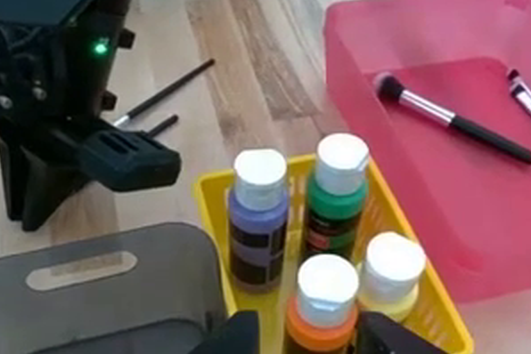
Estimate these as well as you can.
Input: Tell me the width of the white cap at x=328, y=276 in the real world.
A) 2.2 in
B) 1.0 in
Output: B
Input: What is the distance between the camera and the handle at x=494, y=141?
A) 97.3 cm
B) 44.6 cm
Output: B
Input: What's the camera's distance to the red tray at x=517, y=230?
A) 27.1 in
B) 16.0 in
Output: B
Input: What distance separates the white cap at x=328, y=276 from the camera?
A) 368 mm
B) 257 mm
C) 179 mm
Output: B
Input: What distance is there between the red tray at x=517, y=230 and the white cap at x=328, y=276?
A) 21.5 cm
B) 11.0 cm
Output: A
